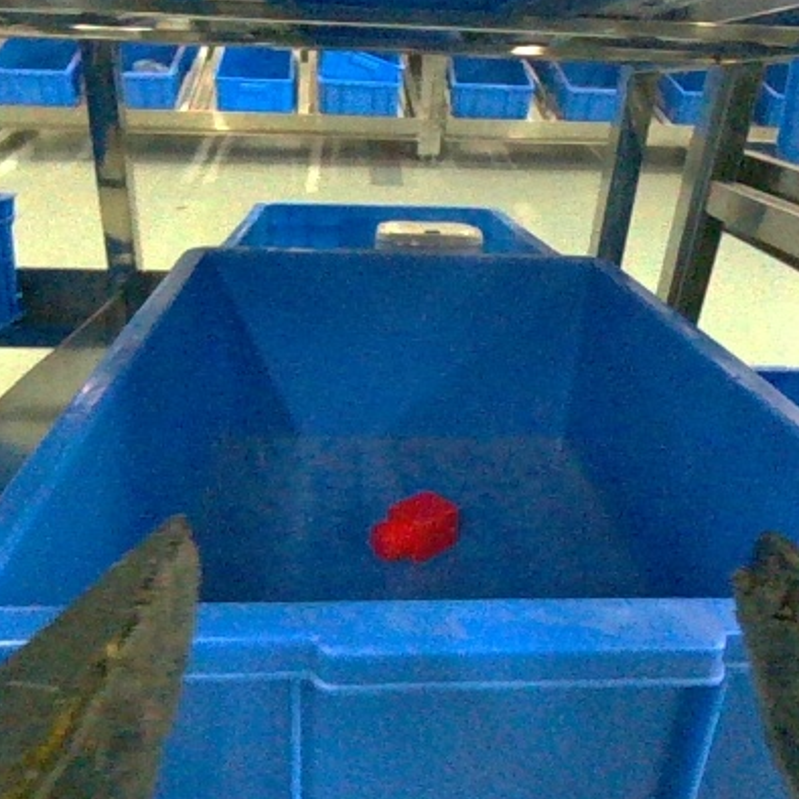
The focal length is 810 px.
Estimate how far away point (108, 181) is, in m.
1.03
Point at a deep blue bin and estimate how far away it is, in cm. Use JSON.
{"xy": [286, 392], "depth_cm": 71.7}
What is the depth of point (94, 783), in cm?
7.4
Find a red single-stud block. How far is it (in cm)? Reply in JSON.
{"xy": [422, 528], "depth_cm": 55.1}
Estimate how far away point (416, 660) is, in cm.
22.8
